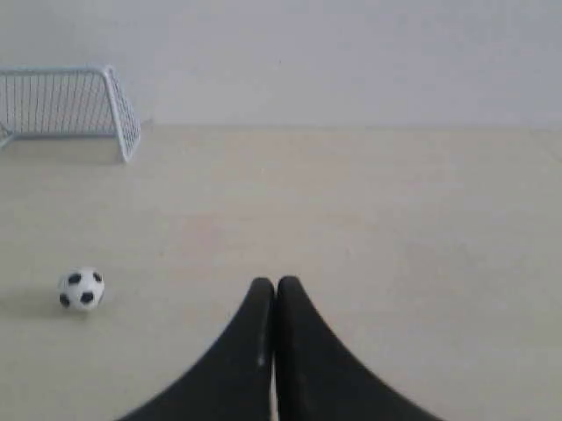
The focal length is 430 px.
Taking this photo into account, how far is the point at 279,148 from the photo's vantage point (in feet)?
1.98

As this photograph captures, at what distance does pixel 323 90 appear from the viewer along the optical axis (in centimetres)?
63.1

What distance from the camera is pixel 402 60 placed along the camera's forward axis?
60.2 cm

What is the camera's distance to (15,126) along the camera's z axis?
636 mm

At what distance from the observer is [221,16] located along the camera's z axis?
0.58 m

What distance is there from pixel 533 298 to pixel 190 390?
14.88 inches

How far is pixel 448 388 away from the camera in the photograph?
0.974 feet

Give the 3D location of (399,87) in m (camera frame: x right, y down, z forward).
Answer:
(0.171, -0.152, 0.623)

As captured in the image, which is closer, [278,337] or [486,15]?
[278,337]

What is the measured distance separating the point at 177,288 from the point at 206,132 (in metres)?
0.32

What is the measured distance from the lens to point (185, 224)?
0.46 meters

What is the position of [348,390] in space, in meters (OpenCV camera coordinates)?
(0.010, 0.030, 0.067)

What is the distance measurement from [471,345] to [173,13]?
522mm

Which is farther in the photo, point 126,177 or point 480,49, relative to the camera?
point 480,49

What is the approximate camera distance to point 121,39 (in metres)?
0.60

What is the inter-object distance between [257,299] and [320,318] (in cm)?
1.5

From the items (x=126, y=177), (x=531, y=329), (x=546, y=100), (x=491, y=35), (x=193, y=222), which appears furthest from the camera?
(x=546, y=100)

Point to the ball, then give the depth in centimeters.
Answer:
(82,288), 34.1 centimeters

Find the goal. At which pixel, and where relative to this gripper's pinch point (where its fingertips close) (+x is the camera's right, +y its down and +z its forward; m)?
(75, 105), offset (-0.288, -0.155, 0.494)
